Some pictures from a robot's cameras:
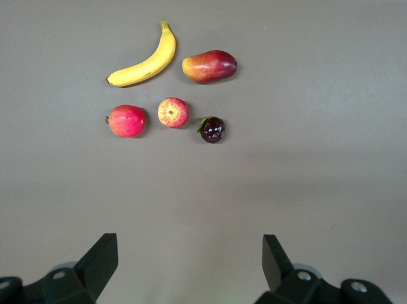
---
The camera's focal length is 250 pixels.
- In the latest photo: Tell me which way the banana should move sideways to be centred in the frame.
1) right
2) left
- 1
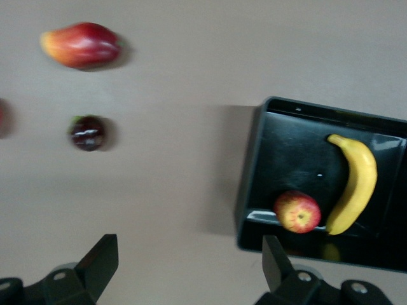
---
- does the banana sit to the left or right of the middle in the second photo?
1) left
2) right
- 2
